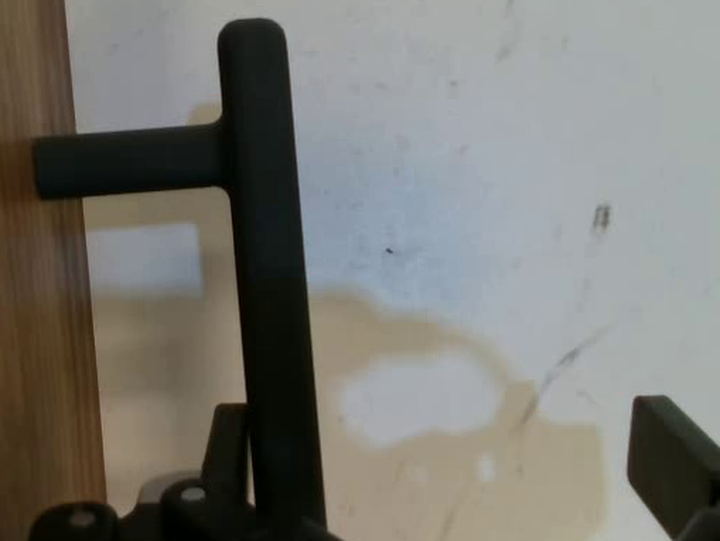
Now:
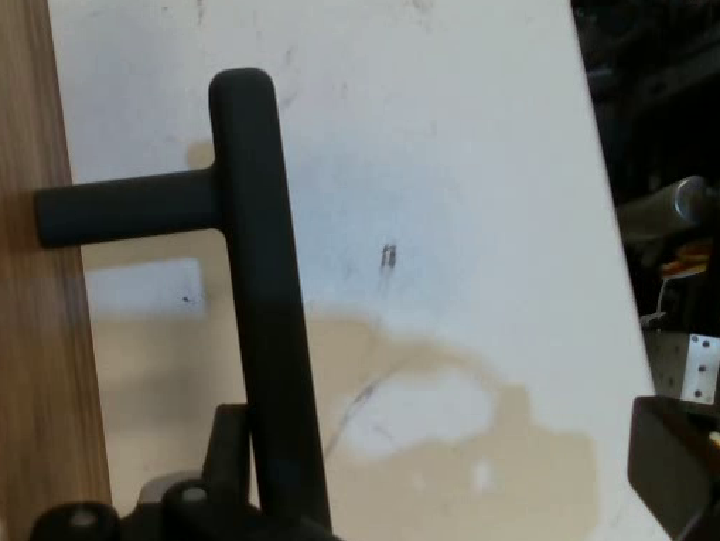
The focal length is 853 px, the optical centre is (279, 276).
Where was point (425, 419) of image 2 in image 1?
[630, 386]
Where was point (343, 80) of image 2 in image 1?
[563, 32]
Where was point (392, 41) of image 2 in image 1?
out of view
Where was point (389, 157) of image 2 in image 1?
[607, 114]
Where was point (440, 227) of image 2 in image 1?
[656, 188]
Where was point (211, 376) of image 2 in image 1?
[413, 329]
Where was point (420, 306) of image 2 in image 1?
[632, 269]
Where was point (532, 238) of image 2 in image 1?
out of view
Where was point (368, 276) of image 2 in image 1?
[579, 236]
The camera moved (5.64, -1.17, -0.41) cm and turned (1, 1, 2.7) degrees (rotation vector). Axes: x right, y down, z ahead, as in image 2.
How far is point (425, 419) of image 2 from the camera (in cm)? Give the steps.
Match in image 1: (630, 386)
Lens distortion: small
With the camera's turn undone = (630, 386) rotated by (-1, -1, -2.7) degrees = (619, 384)
Disparity in x = 619 − 425 = 194 px
Pixels from centre = 619 − 279 = 340 px
Depth = (focal length × move right − pixels from centre × move ahead) / disparity = (853 × 5.64 − 340 × (-0.41)) / 194 = (4810.92 − (-139.4)) / 194 = 4950.32 / 194 = 25.5 cm
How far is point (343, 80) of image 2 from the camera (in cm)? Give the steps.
Match in image 1: (563, 32)
Lens distortion: small
With the camera's turn undone = (563, 32) rotated by (-1, -1, -2.7) degrees = (534, 37)
Disparity in x = 534 − 343 = 191 px
Pixels from centre = 534 − 279 = 255 px
Depth = (focal length × move right − pixels from centre × move ahead) / disparity = (853 × 5.64 − 255 × (-0.41)) / 191 = (4810.92 − (-104.55)) / 191 = 4915.47 / 191 = 25.7 cm
